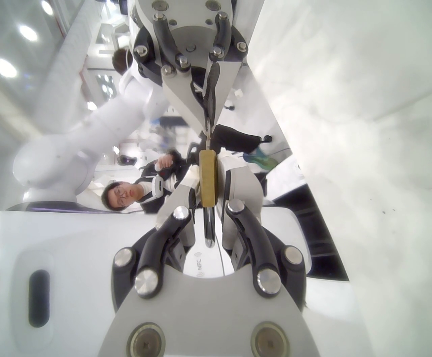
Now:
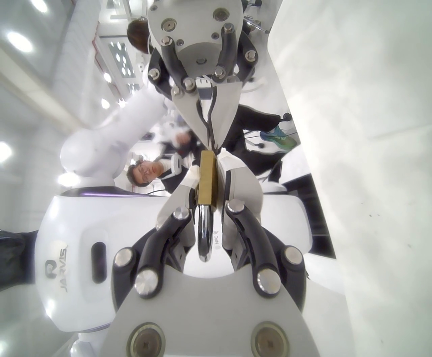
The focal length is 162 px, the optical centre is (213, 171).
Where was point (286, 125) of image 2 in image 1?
[267, 146]
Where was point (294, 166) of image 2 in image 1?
[280, 183]
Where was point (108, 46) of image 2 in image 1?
[95, 78]
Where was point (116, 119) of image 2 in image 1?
[87, 124]
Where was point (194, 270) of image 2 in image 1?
hidden
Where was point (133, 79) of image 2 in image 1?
hidden
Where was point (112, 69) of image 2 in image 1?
[98, 98]
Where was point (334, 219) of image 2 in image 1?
[340, 225]
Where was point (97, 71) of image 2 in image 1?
[81, 100]
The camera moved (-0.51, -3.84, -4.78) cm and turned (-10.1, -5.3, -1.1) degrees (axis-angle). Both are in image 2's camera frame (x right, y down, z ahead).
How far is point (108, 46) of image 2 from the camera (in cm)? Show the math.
Same point in image 1: (95, 78)
Lens distortion: too large to triangulate
Estimated depth ≈ 365.8 cm
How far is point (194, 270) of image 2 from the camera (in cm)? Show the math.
Same point in image 1: hidden, so can't triangulate
Estimated depth ≈ 33.5 cm
